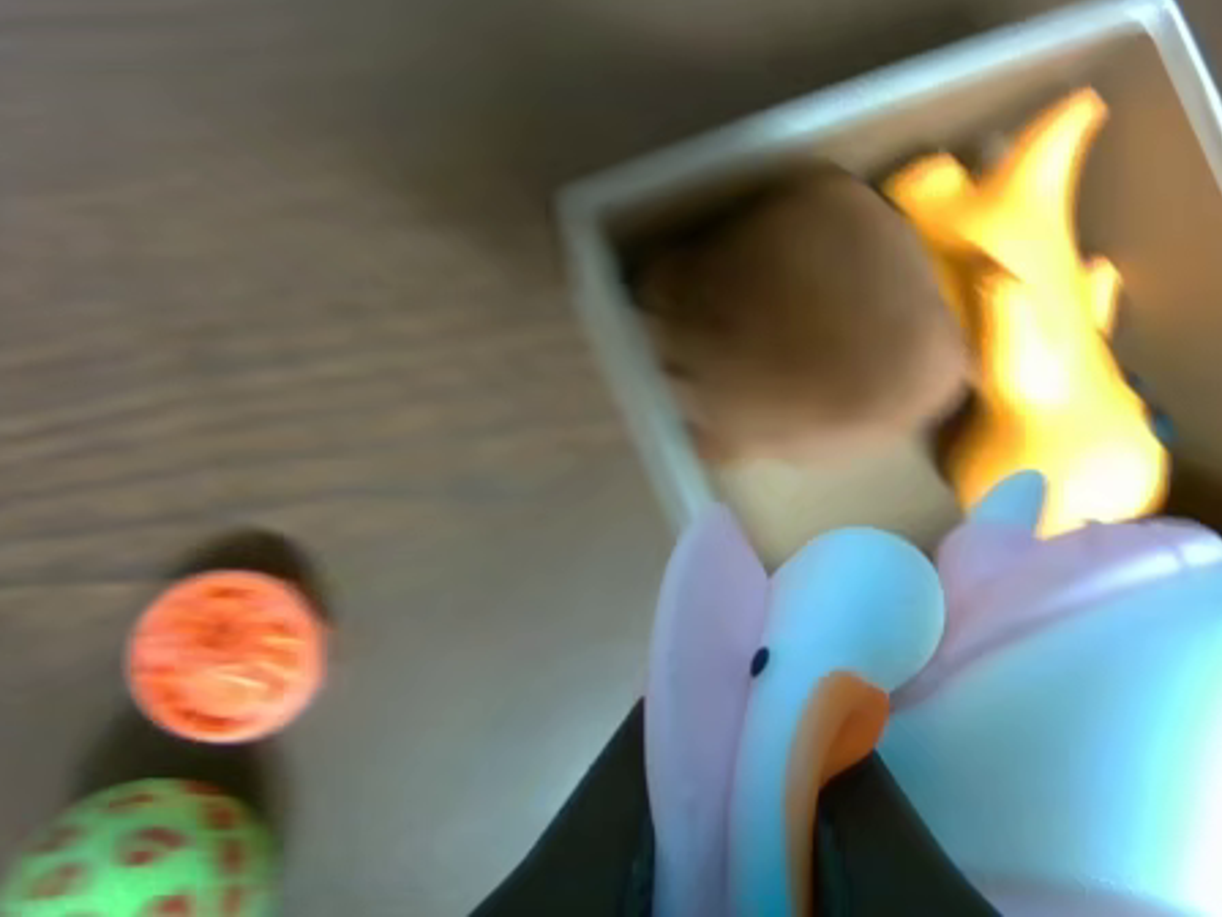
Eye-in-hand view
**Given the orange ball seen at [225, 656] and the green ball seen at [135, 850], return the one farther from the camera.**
the orange ball

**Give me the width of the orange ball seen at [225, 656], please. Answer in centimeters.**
5.7 centimetres

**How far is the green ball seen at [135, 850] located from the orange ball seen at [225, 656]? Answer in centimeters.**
5.6 centimetres

